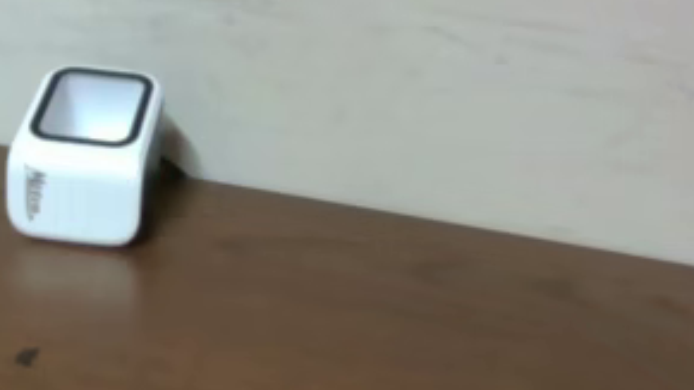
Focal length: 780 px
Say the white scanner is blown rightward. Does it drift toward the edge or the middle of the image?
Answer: The middle.
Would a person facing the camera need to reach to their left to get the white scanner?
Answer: No.
